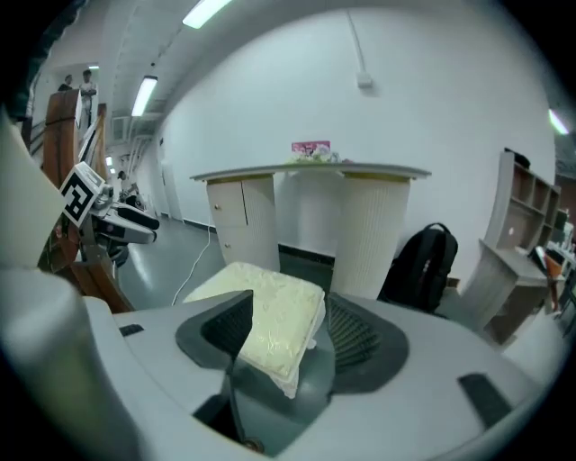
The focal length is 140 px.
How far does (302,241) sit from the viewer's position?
44.63 inches

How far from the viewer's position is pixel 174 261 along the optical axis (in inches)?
47.06

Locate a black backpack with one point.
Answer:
(424,260)

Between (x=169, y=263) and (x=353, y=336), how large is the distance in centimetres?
175.3

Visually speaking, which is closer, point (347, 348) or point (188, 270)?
point (347, 348)

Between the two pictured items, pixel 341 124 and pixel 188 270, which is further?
pixel 188 270

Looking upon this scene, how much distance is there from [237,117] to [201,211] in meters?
1.34

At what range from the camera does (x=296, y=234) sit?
113.8 centimetres

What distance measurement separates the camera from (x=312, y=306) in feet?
1.10

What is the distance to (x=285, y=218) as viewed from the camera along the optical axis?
1130 mm

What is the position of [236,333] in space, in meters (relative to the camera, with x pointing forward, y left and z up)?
(0.072, 0.034, -0.066)

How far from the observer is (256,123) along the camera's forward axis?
923 millimetres

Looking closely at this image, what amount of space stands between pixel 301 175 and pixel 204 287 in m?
0.88

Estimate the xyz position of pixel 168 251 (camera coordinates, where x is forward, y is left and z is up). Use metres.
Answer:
(1.349, 1.496, -0.265)

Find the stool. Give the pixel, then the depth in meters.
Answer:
[270, 325], 0.291 meters

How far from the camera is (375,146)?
63.5cm

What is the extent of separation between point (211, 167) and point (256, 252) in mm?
1226

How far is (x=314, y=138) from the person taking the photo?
78.5cm

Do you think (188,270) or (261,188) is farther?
(188,270)
